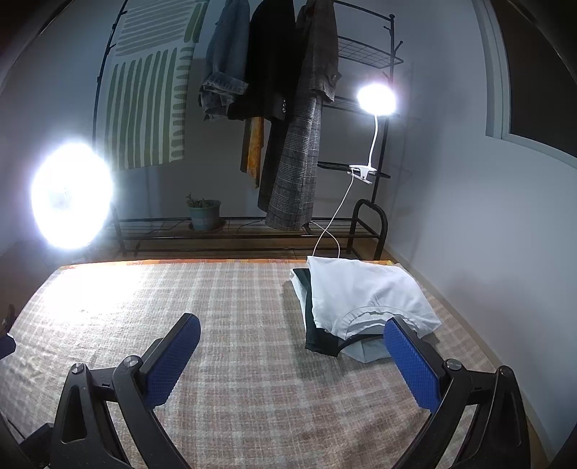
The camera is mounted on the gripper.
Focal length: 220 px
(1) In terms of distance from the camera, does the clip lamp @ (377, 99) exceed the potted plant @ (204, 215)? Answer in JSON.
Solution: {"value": false}
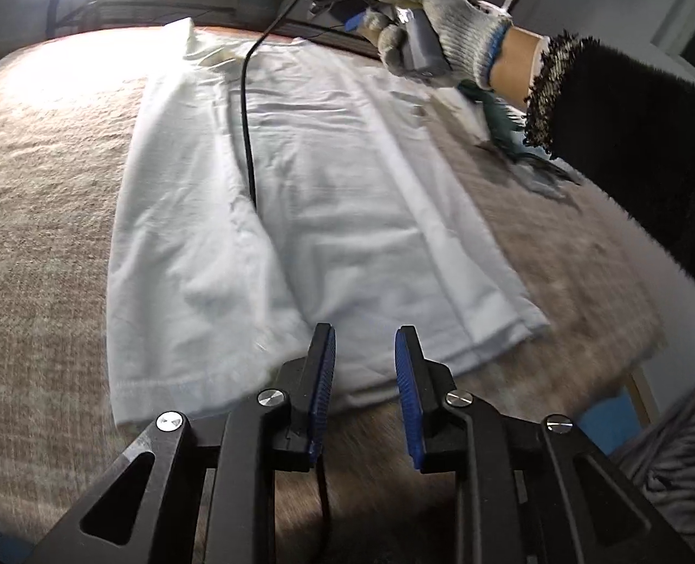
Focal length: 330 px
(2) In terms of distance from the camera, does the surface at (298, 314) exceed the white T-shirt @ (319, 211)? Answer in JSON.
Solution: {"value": false}
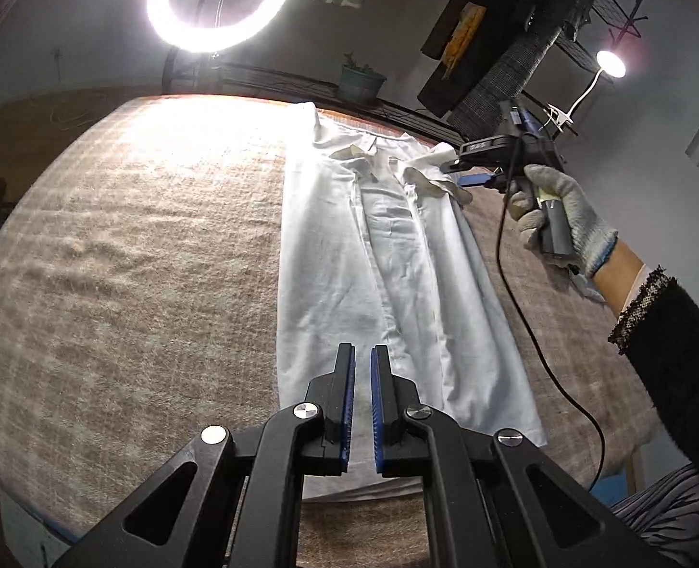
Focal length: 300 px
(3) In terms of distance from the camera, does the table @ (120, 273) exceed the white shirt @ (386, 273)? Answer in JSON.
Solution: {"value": false}
